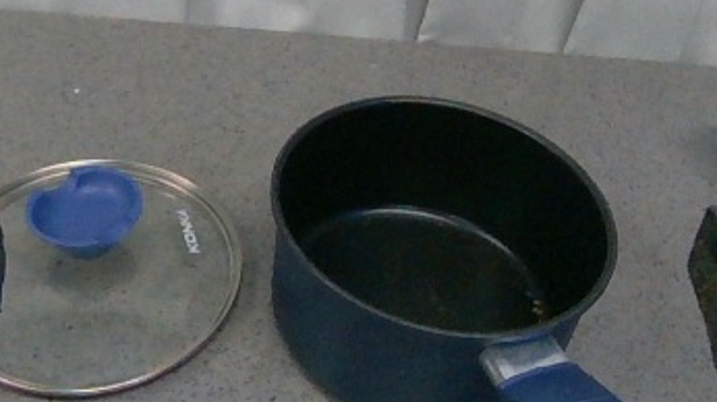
Prompt: What's the image-vertical offset of the pot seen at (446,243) from the gripper's line in the wrist camera (centimetres)? Count down as positive.
Response: 27.2

Prompt: Distance from the end of the fingers to the lid seen at (125,264), please. Give it in centimetres.
Response: 39.9

Prompt: From the jaws, how far left or right is the pot (centimetres)? Count right as positive.
Response: 10.2

Prompt: If the gripper moves 20 centimetres in the direction it points, is it still short of the pot, or not?
Response: Yes.

